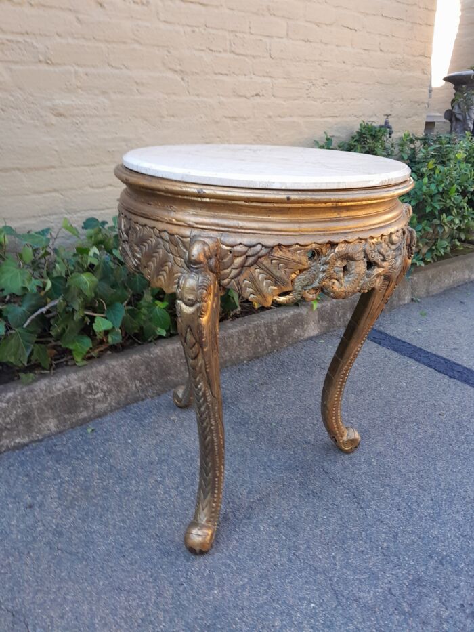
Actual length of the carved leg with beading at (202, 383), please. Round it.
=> 0.6 metres.
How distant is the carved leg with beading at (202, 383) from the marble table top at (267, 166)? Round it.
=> That's roughly 0.4 metres.
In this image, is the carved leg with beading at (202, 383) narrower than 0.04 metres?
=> no
